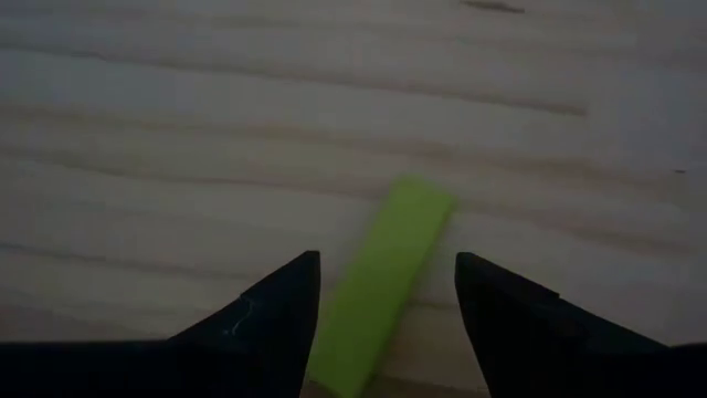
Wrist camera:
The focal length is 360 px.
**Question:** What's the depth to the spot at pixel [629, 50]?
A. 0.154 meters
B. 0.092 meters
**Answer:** A. 0.154 meters

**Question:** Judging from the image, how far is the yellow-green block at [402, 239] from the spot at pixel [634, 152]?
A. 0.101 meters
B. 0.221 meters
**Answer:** A. 0.101 meters

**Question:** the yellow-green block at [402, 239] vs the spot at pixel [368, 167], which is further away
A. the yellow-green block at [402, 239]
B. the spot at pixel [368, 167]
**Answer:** B. the spot at pixel [368, 167]

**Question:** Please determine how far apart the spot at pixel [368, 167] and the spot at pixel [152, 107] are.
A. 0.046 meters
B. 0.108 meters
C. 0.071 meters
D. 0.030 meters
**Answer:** B. 0.108 meters

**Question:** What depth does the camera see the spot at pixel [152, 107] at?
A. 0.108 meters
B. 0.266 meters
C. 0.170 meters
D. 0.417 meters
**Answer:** C. 0.170 meters

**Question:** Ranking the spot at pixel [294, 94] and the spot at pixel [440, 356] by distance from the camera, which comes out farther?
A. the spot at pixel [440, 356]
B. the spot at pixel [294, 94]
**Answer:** B. the spot at pixel [294, 94]

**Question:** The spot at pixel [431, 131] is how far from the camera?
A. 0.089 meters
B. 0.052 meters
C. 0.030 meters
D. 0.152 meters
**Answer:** D. 0.152 meters

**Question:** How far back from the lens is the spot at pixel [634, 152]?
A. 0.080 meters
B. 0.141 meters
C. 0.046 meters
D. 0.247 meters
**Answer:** B. 0.141 meters

